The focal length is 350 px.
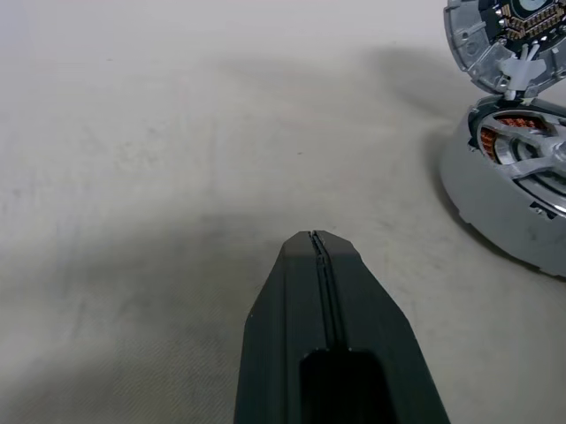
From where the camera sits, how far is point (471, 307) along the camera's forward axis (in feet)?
0.372

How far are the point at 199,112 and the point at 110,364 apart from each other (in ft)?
0.386

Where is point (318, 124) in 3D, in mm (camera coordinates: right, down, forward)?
(19, -44, 174)

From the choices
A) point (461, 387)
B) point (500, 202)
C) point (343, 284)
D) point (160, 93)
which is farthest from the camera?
point (160, 93)

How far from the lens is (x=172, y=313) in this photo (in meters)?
0.101

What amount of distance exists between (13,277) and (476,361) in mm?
139

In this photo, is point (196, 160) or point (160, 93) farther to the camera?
point (160, 93)

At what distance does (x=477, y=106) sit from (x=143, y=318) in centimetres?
16.1

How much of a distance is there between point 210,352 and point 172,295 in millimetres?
21

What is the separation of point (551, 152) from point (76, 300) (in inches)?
6.80

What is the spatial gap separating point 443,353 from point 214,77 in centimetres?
17.0

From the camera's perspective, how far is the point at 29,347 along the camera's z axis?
9.1 centimetres

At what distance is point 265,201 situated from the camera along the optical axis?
5.30 inches

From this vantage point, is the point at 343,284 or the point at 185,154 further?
the point at 185,154

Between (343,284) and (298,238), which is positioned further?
(298,238)

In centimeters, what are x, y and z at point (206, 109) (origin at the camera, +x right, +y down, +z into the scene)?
(-3.7, -5.1, 17.1)

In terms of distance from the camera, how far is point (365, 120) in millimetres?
182

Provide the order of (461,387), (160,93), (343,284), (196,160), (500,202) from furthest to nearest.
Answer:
1. (160,93)
2. (196,160)
3. (500,202)
4. (461,387)
5. (343,284)

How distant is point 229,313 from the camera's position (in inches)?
4.07

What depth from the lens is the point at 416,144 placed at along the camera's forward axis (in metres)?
0.173

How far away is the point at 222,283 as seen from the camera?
109 millimetres

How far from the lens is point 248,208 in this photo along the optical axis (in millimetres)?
131

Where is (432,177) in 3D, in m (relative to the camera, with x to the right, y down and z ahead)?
(0.068, -0.016, 0.157)
